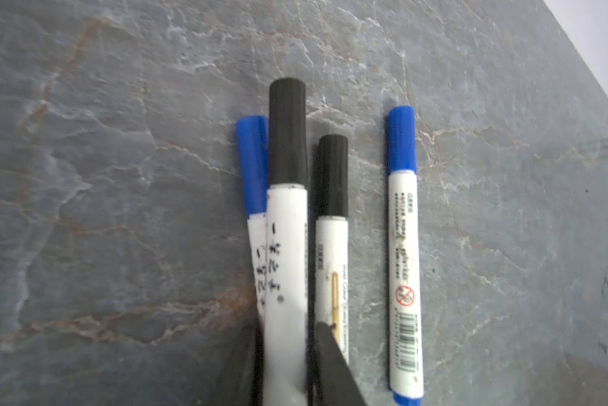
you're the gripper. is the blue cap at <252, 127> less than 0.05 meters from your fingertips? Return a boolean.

false

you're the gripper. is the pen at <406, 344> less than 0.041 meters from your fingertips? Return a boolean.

false

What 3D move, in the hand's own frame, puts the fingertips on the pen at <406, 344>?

right 0.060 meters, then down 0.026 meters, then forward 0.018 meters

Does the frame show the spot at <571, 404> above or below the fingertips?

below

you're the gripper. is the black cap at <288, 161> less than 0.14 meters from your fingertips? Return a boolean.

true

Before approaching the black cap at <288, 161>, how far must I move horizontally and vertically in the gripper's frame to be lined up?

right 0.004 meters, then up 0.058 meters

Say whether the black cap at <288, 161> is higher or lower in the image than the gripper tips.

higher

